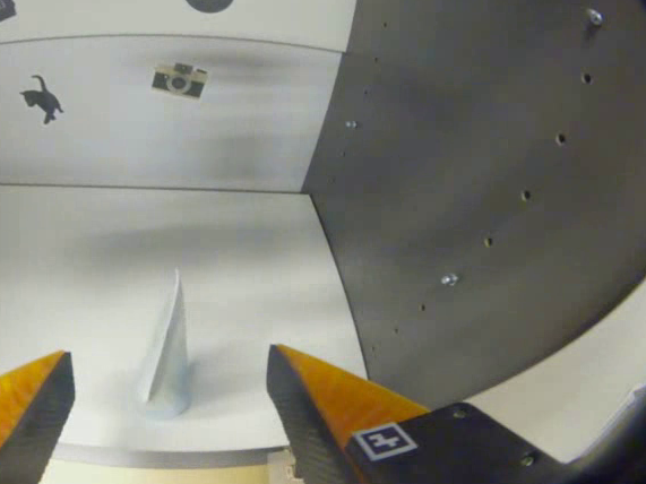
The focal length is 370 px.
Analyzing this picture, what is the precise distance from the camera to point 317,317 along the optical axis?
27.7 cm

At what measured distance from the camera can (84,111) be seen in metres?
0.248

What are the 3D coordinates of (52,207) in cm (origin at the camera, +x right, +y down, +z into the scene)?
(-23.2, -3.3, 25.8)

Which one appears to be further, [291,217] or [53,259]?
[291,217]

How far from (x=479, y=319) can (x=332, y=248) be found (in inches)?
7.08

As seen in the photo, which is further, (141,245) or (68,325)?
(141,245)

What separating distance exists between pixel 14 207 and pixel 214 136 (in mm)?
202

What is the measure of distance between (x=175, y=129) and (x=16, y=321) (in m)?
0.228

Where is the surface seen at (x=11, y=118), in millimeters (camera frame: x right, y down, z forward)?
(-262, -128, 222)

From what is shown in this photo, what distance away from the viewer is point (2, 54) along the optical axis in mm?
175

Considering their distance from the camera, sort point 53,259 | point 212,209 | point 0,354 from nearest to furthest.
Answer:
point 0,354
point 53,259
point 212,209

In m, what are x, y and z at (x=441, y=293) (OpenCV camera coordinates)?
(0.068, 0.032, 0.199)

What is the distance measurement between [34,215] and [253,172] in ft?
0.710

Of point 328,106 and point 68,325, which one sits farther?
point 328,106

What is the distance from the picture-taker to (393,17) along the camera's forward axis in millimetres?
212

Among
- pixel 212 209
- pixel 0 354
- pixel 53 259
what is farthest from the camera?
pixel 212 209

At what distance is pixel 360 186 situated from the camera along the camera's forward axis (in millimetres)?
284

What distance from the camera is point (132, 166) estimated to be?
1.015 feet

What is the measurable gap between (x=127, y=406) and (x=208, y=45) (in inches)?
11.96

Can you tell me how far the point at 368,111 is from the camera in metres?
0.266

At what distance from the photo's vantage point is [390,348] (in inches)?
9.35

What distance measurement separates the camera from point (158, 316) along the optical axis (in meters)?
0.230

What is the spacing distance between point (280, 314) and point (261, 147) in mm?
180
